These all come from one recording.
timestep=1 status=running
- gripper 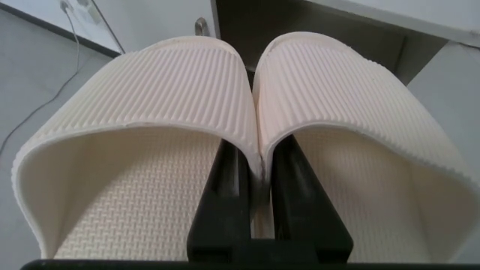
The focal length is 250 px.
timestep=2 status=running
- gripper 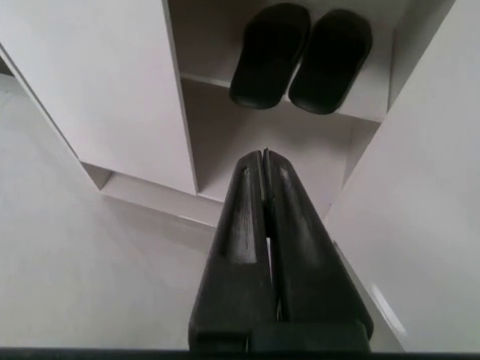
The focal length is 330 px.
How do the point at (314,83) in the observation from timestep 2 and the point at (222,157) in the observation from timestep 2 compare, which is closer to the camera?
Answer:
The point at (314,83) in the observation from timestep 2
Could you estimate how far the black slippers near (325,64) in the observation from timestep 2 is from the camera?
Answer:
About 451 mm
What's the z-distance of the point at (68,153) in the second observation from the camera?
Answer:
About 840 mm
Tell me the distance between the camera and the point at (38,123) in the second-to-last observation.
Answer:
About 1117 mm
